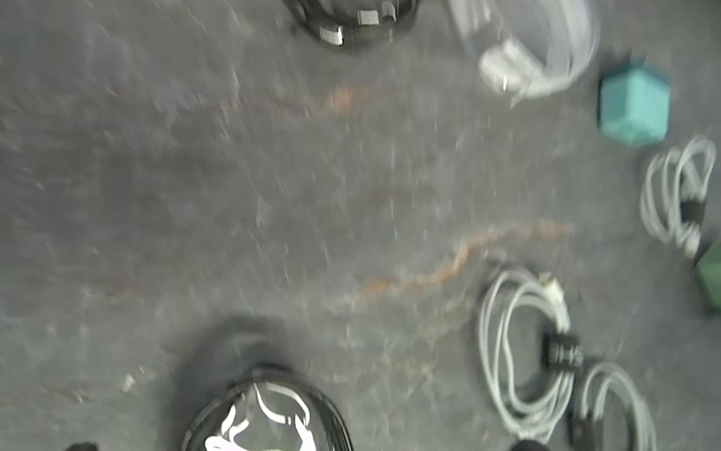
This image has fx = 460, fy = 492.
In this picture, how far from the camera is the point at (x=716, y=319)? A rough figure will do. 16 inches.
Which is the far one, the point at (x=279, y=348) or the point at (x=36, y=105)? The point at (x=279, y=348).
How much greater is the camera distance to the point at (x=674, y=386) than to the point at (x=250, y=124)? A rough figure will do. 6 inches.
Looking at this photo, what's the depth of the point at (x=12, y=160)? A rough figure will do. 7 inches.
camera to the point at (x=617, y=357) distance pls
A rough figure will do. 14 inches.
